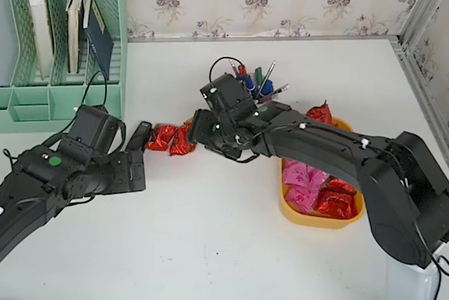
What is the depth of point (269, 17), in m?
1.240
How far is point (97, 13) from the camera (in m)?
1.111
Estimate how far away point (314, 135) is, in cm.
61.3
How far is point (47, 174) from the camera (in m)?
0.556
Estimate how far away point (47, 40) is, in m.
1.033
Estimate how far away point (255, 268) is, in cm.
85.4
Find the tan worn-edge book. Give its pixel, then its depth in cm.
(73, 7), 100.4 cm
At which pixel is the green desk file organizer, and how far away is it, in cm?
(67, 12), 99.9 cm
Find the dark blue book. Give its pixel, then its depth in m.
(97, 32), 1.127 m
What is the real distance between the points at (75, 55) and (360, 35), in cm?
79.4
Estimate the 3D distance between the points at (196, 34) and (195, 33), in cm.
0.5
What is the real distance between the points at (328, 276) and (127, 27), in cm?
77.0
